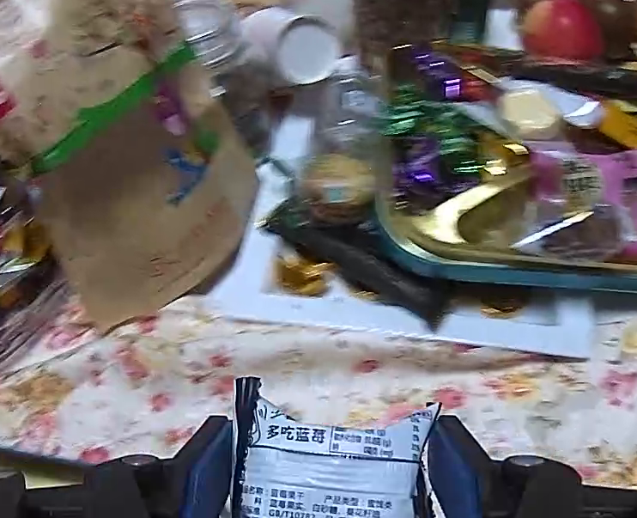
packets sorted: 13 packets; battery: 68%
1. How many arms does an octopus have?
Eight arms.
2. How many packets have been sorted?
13 packets.
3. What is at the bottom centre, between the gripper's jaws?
It is a small white snack packet with dark edges and Chinese printing.
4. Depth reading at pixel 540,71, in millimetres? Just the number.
420
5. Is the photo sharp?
No, much of it is blurry, especially the background.
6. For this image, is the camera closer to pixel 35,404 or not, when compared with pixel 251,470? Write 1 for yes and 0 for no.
0
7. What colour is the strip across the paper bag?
Bright green.
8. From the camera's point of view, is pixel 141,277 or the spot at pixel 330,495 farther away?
pixel 141,277
